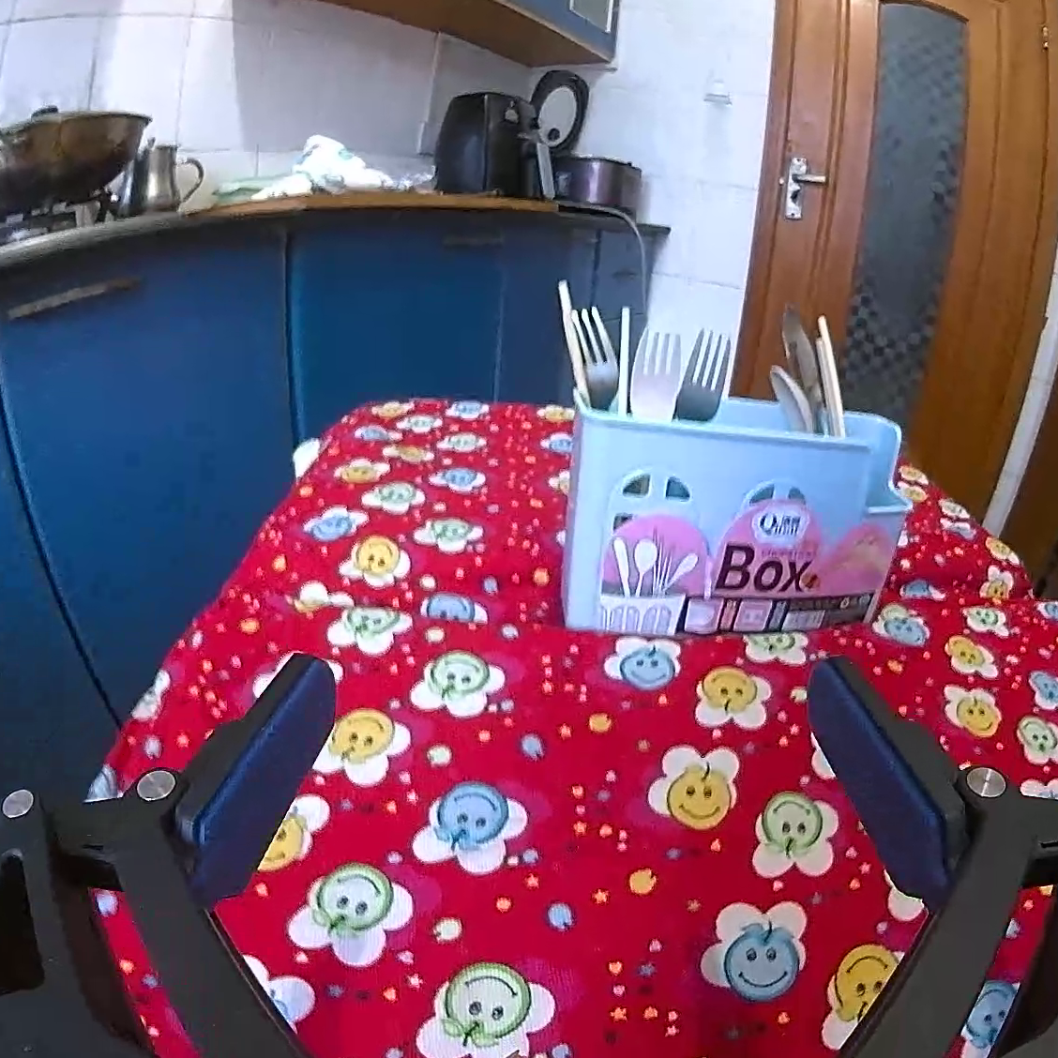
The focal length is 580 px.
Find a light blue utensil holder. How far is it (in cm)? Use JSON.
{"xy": [738, 480], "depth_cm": 26.0}
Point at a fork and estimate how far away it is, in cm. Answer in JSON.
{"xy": [702, 391], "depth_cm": 30.4}
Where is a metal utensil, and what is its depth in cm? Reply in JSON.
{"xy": [795, 408], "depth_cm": 29.4}
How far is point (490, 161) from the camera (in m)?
1.118
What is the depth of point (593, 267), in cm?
128.5
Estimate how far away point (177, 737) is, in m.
0.180
